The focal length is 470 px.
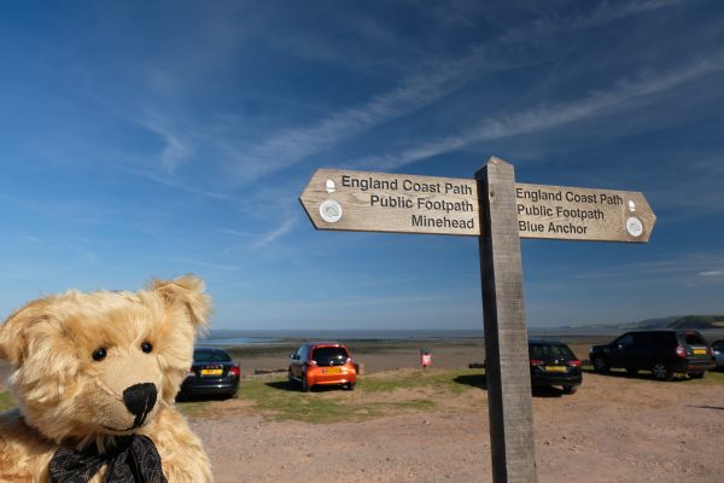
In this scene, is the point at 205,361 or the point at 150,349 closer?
the point at 150,349

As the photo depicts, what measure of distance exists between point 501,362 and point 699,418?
922 cm

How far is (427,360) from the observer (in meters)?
22.0

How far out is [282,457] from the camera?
7117 millimetres

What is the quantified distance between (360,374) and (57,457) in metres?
17.2

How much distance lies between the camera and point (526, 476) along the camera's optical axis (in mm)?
3066

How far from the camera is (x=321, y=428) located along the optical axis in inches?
364

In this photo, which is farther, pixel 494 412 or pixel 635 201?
pixel 635 201

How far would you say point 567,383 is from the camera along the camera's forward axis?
13.4 meters

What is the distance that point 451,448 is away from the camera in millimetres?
7445

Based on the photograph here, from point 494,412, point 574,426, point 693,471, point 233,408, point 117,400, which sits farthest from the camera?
point 233,408

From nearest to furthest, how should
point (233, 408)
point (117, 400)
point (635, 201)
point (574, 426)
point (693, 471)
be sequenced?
1. point (117, 400)
2. point (635, 201)
3. point (693, 471)
4. point (574, 426)
5. point (233, 408)

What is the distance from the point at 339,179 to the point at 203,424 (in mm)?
8413

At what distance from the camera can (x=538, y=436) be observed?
8.11 metres

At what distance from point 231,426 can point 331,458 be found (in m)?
3.36

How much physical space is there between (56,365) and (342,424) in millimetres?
8386

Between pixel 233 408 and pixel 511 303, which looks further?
pixel 233 408

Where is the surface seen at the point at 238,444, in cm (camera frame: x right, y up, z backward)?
(-208, -341, -793)

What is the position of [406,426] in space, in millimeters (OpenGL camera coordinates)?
(856, -3601, -9188)

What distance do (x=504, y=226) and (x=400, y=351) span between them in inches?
1711

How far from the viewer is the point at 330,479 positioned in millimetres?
5969

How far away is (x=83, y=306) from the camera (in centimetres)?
210

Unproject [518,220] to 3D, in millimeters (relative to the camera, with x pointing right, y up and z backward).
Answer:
(1157, 156, -3500)
